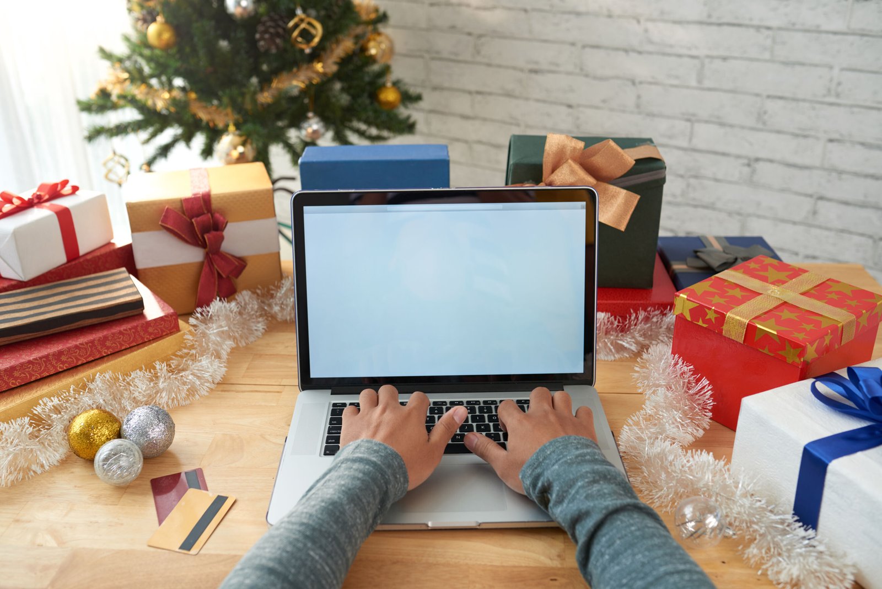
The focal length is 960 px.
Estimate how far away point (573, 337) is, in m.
1.098
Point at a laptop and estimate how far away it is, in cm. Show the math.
Pixel: (441, 330)
Edge pixels: (274, 523), (536, 187)
Apparent size = √((536 − 274)² + (523 − 187)²) = 426 px
True size ≈ 48.6 cm
Depth = focal length × true size / apparent size = 960 × 48.6 / 426 = 109.5 cm
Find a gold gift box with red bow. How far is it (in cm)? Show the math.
Pixel: (211, 238)
Edge pixels: (132, 236), (276, 229)
Apparent size = √((276 − 132)² + (236 − 229)²) = 144 px
True size ≈ 19.3 cm
Depth = focal length × true size / apparent size = 960 × 19.3 / 144 = 128.7 cm
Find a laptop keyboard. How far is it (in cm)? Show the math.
Pixel: (436, 409)
Edge pixels: (326, 428), (525, 411)
Apparent size = √((525 − 326)² + (428 − 411)²) = 200 px
True size ≈ 21.9 cm
Depth = focal length × true size / apparent size = 960 × 21.9 / 200 = 105.1 cm
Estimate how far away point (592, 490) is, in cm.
90.8
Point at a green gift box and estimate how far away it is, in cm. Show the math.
Pixel: (611, 241)
Edge pixels: (512, 135), (654, 253)
Apparent size = √((654 − 512)² + (253 − 135)²) = 185 px
True size ≈ 24.1 cm
Depth = focal length × true size / apparent size = 960 × 24.1 / 185 = 125.1 cm
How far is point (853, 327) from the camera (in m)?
1.046
